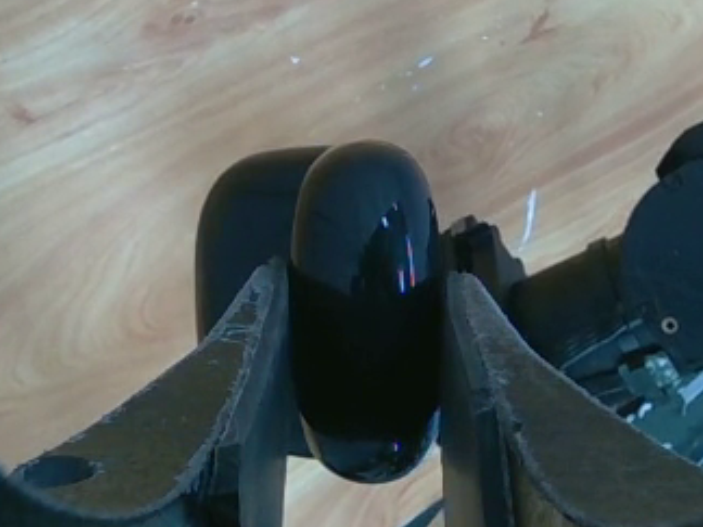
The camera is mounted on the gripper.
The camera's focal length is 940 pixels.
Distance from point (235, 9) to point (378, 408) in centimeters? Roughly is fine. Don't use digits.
Twenty-eight centimetres.

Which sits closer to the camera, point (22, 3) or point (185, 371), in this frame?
Point (185, 371).

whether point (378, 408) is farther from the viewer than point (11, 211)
No.

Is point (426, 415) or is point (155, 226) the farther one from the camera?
Point (155, 226).

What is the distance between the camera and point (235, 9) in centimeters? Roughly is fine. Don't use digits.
Thirty-eight centimetres.

